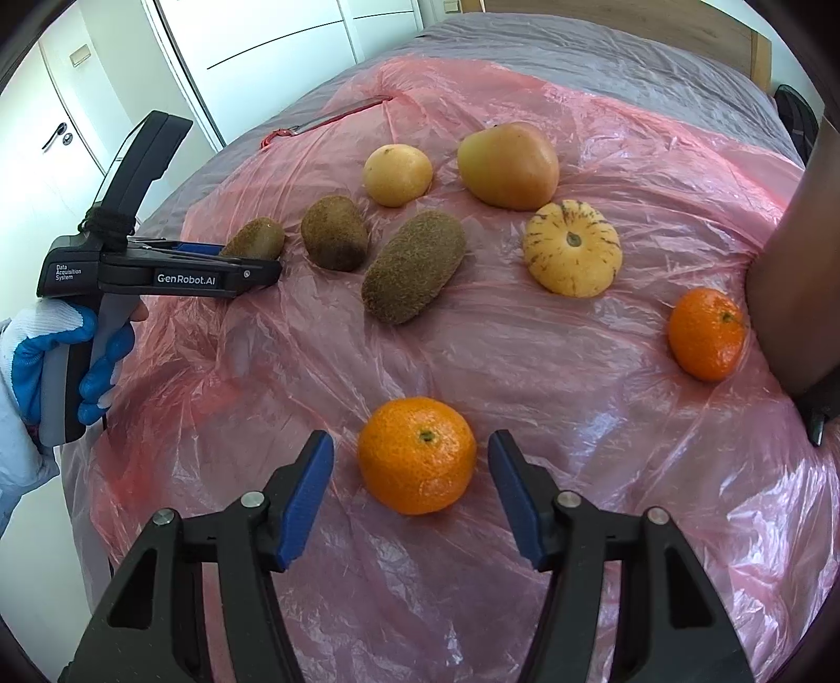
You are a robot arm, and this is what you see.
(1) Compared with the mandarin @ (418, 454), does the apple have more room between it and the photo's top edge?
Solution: no
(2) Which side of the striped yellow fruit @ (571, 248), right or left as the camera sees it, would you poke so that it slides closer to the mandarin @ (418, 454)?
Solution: right
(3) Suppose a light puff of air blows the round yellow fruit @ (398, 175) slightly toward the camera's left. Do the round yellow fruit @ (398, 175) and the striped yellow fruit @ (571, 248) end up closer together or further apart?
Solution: further apart
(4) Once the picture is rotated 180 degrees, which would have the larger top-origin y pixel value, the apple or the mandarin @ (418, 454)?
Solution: the apple
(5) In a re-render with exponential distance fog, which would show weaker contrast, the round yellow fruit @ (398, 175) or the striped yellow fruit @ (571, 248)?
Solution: the round yellow fruit
